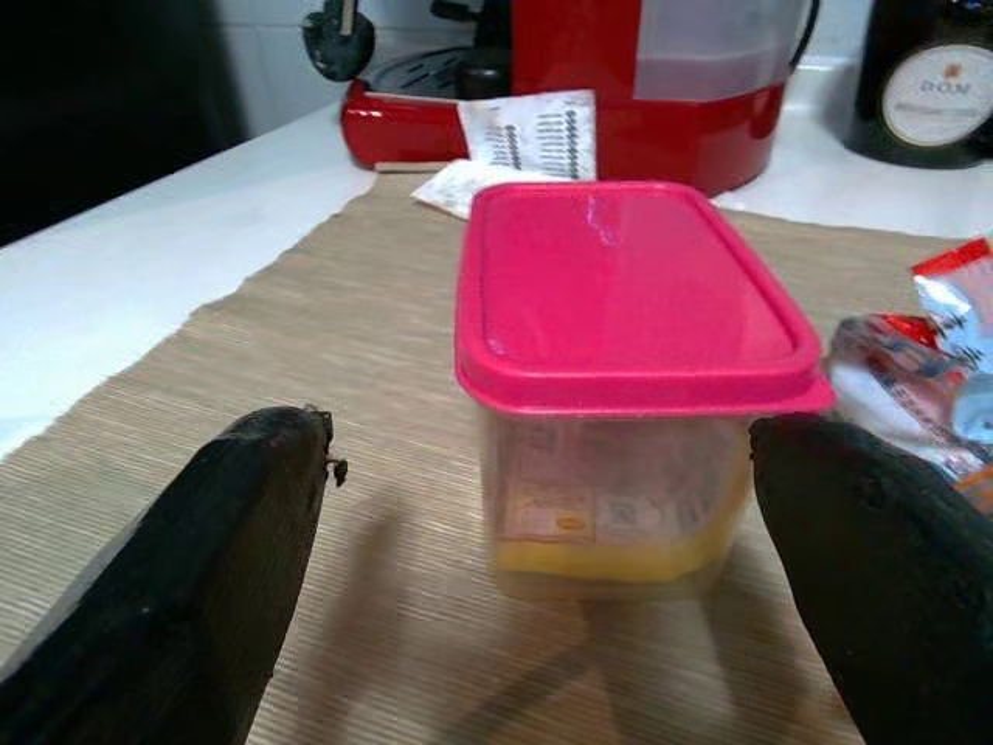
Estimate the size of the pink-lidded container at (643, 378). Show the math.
Actual span: about 10.7 cm
Endpoints: (636, 183), (651, 596)
Span in pixels = sqrt((651 - 636)^2 + (596 - 183)^2) = 413 px
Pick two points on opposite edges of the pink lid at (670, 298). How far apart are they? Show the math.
Actual span: about 6.5 cm
Endpoints: (457, 302), (788, 296)
Span in pixels = sqrt((788 - 457)^2 + (302 - 296)^2) = 331 px
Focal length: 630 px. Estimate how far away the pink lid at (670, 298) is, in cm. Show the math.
Depth = focal length * actual span / span in pixels = 630 * 6.5 / 331 = 12.4 cm
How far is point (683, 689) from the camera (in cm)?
12.3
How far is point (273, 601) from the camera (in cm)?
7.7
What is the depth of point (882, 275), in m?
0.264
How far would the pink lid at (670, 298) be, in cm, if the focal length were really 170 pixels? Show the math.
Depth = focal length * actual span / span in pixels = 170 * 6.5 / 331 = 3.3 cm
